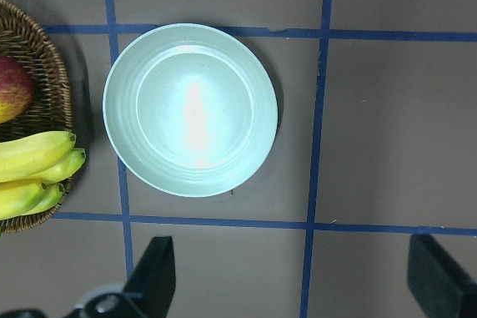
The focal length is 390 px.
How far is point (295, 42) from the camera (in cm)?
43.7
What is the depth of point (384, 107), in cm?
45.4
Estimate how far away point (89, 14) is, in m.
0.437
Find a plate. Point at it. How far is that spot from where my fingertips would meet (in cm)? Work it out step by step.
Where the fingertips would meet: pixel (290, 243), depth: about 15.9 cm
Plate: pixel (190, 99), depth: about 45.3 cm
Ahead = object depth - fingertip depth = 45.3 - 15.9 = 29.4 cm
Right of the fingertips: about -9.5 cm
Down from the fingertips: about -9.5 cm
Straight-line distance = sqrt(ahead^2 + right^2 + down^2) = sqrt(29.4^2 + (-9.5)^2 + (-9.5)^2) = 32.3 cm
